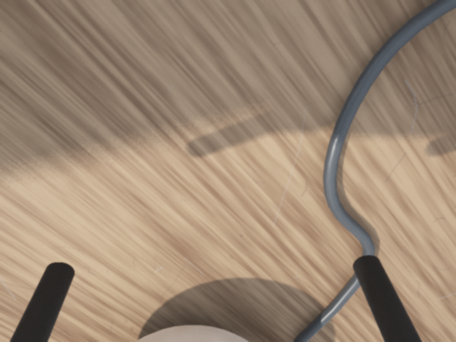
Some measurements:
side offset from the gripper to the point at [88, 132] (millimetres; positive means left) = 59
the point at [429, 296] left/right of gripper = right
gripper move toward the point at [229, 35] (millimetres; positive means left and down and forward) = [-8, -73, 62]
